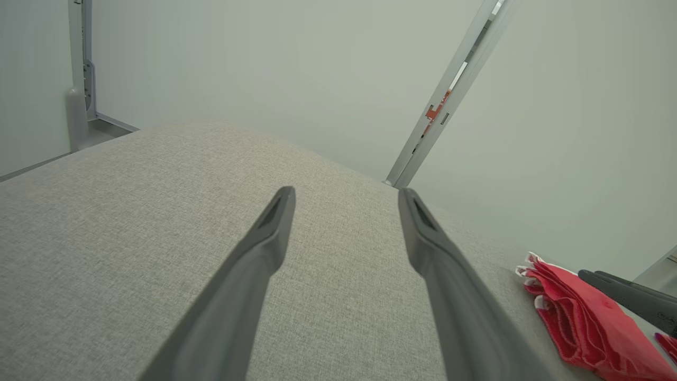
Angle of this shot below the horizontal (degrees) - 32°
